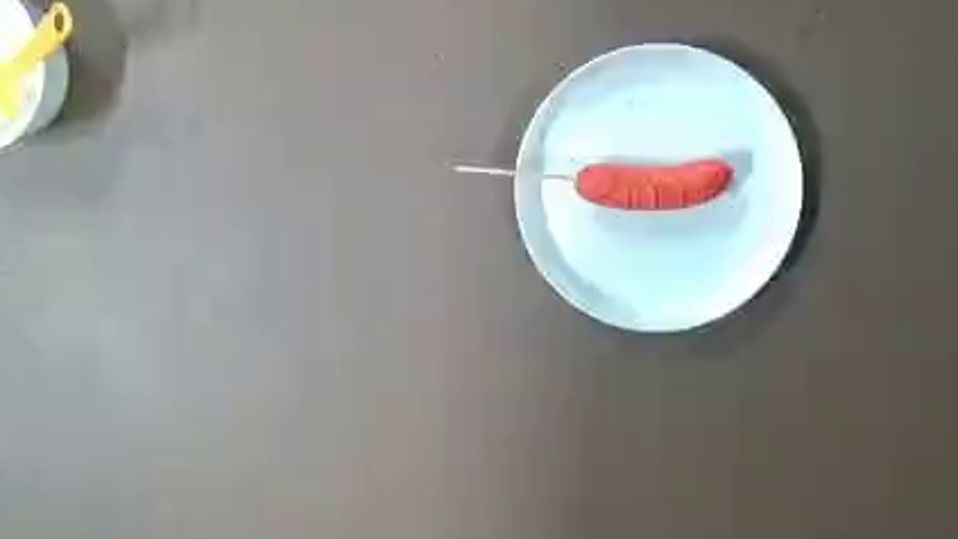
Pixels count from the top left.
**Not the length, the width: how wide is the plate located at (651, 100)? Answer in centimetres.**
Roughly 19 centimetres.

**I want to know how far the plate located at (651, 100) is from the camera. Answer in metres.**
Roughly 0.56 metres.

